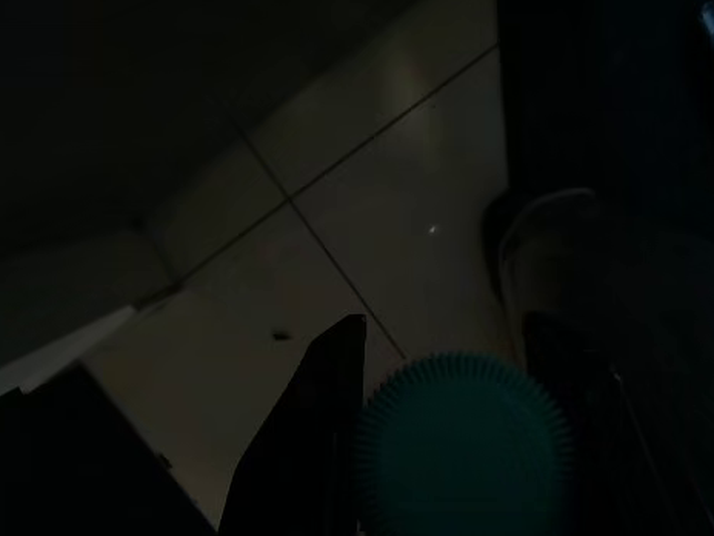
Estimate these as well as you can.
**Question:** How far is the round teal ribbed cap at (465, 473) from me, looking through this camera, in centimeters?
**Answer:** Its depth is about 7.2 centimeters.

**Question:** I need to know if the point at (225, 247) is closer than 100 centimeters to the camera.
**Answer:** yes

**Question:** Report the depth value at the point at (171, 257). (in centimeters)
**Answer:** Approximately 67.5 centimeters.

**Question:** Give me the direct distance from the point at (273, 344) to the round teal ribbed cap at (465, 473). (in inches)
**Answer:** They're about 24.3 inches apart.

